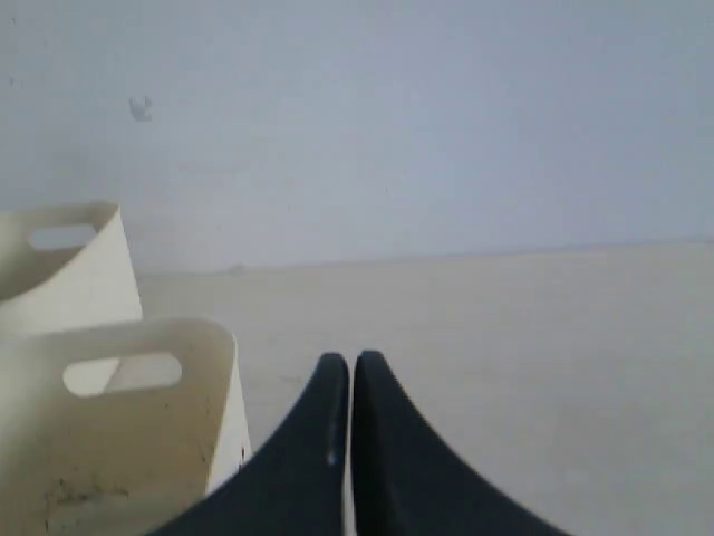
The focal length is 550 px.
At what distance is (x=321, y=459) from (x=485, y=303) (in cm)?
54.1

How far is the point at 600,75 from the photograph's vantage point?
603 mm

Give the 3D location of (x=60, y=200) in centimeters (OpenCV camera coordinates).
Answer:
(-37.4, -5.8, 70.5)

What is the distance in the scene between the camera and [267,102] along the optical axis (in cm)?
63.6

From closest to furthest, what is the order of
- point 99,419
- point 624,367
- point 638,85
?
point 99,419 < point 624,367 < point 638,85

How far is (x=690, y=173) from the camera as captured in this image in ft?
2.118

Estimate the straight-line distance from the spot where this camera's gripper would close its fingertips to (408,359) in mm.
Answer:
408

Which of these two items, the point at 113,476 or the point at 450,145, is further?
the point at 450,145

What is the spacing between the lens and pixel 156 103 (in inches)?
25.40

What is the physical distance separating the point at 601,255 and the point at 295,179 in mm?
383

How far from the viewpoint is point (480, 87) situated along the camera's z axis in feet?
2.019

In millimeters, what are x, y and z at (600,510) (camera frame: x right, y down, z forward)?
(156, 168, 352)

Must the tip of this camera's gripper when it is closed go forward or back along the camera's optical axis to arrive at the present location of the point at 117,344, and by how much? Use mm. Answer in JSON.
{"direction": "forward", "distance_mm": 234}

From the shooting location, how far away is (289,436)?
82 mm

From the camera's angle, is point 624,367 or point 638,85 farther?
point 638,85

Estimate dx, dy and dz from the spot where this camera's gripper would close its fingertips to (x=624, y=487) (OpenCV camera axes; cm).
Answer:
(17.8, 12.8, 24.7)

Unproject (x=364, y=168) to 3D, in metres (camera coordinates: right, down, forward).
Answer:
(0.011, -0.094, 0.664)

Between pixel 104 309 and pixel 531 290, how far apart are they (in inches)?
17.59

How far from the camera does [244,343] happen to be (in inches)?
22.55

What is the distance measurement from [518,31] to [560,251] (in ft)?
0.881

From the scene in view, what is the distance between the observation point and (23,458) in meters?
0.358

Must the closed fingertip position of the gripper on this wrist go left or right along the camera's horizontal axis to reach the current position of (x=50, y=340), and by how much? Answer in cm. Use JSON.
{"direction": "left", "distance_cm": 19.3}

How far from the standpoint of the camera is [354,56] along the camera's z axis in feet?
1.997

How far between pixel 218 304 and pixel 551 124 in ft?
1.442

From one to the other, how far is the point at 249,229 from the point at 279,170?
0.302ft

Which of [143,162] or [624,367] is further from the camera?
[143,162]

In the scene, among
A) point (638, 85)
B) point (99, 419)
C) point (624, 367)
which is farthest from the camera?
point (638, 85)
